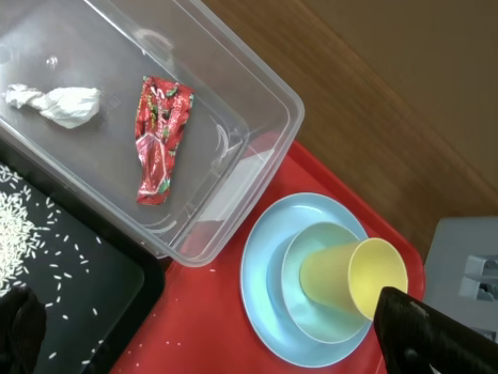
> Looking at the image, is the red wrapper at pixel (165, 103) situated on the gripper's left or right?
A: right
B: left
B
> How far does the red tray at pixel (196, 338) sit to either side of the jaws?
Left by 1.3cm.
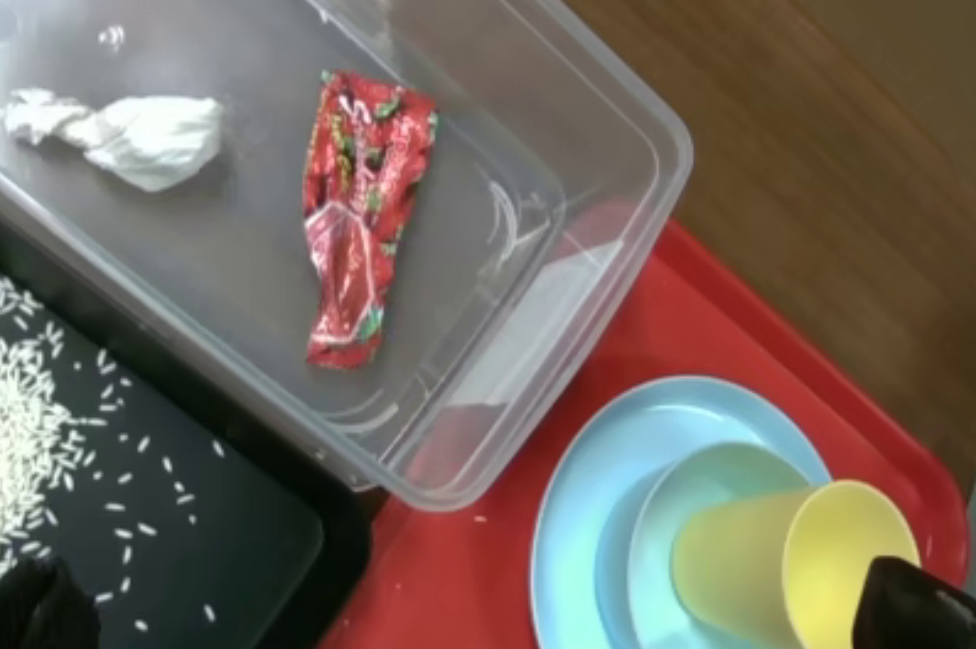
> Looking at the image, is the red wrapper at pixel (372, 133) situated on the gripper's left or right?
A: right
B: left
B
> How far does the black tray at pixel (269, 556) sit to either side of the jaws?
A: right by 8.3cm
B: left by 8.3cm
B
